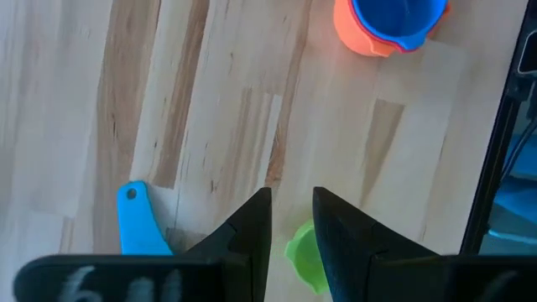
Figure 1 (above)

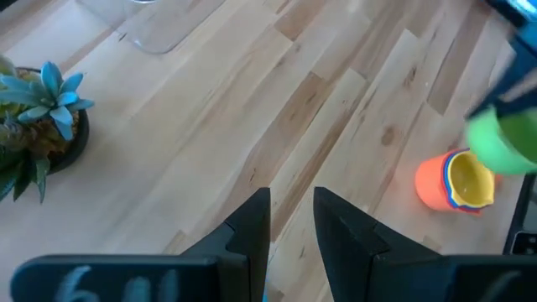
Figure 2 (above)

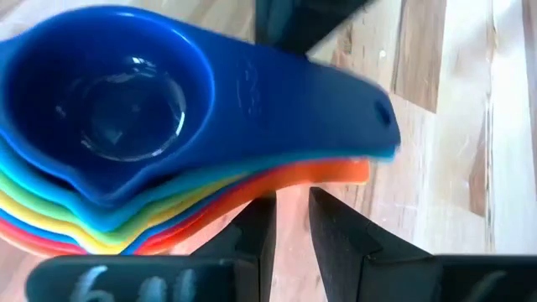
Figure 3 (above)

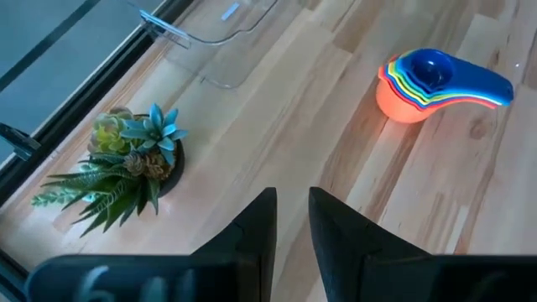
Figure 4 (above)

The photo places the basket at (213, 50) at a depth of 41cm.
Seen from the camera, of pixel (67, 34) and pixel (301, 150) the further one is pixel (67, 34).
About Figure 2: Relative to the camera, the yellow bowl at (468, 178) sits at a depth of 36cm.
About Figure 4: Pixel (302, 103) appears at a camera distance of 38cm.
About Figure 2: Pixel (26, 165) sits 21cm from the camera.
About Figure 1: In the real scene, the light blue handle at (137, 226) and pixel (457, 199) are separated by 33cm, point to point.
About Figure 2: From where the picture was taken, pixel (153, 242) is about 29cm away.
